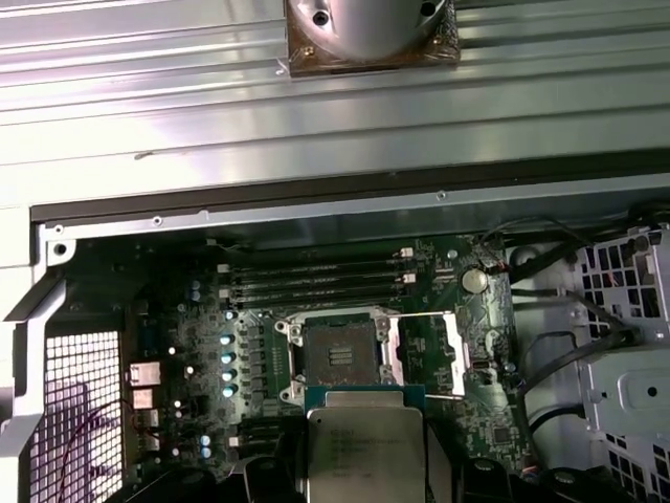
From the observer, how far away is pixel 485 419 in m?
0.327

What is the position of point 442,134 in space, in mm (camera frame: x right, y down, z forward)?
(99, -113, 380)

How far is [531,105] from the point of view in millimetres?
380

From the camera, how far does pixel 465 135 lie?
37.8 centimetres

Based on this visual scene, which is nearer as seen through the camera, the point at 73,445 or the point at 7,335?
the point at 7,335

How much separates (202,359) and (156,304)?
0.061 meters

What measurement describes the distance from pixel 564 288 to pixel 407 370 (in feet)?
0.498

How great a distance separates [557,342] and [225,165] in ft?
1.085

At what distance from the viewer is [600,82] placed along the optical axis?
380mm

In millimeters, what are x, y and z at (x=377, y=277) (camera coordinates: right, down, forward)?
(35, 16, 340)

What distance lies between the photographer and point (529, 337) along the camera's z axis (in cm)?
34.6

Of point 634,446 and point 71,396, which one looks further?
point 634,446

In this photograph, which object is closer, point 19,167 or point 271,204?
point 271,204

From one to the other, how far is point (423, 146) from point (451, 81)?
0.232 ft

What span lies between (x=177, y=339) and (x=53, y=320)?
11.6cm

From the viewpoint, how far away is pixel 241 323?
1.119 ft

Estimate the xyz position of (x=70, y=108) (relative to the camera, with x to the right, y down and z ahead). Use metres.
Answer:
(-0.255, -0.143, 0.394)

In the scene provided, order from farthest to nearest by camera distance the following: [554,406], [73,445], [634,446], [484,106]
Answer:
1. [484,106]
2. [554,406]
3. [634,446]
4. [73,445]

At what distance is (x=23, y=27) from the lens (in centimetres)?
40.5

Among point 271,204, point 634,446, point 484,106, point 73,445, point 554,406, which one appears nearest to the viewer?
point 271,204

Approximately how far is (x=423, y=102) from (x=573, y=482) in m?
0.351

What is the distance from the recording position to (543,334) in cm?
34.4

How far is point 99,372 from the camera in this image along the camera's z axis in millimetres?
280
